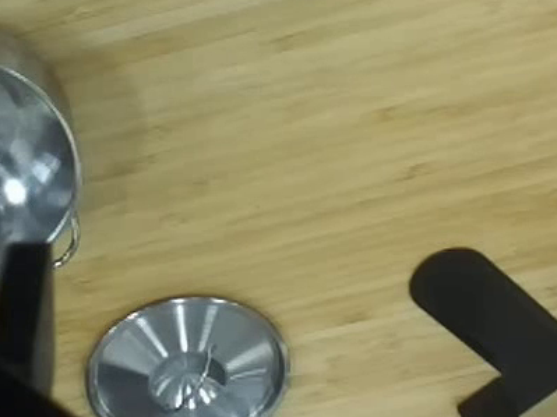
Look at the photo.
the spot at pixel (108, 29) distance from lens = 497 millimetres
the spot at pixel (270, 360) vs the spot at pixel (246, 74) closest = The spot at pixel (246, 74)
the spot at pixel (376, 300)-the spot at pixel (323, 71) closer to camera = The spot at pixel (323, 71)
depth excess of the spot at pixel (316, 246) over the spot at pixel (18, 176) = 79 millimetres
